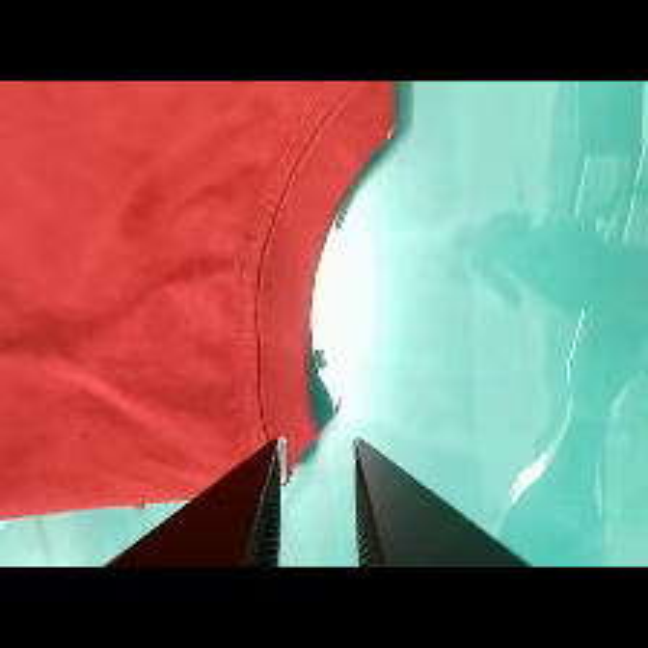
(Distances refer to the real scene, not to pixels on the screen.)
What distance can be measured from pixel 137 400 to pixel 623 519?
0.771ft

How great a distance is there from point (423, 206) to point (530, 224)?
43 mm

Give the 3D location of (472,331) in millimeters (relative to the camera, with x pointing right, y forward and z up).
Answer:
(83, 288, 13)

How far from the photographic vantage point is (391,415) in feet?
1.033

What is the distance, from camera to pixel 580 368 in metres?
0.278

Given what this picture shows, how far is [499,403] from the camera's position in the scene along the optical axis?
11.61 inches

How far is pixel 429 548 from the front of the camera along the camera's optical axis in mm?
109

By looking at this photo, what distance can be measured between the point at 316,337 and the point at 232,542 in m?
0.207

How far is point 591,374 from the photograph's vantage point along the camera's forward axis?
0.909ft

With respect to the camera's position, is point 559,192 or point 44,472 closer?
point 559,192

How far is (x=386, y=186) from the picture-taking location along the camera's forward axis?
28.1cm

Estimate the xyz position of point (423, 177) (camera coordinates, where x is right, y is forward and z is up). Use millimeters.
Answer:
(59, 273, 75)

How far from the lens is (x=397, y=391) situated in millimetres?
310

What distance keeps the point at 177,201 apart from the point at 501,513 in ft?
0.690

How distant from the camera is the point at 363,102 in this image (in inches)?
10.36

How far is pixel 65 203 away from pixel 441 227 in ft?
0.600

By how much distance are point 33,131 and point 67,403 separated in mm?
139

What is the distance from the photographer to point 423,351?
0.299 m

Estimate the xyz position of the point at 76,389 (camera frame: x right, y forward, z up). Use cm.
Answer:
(-10.9, 35.5, -1.6)
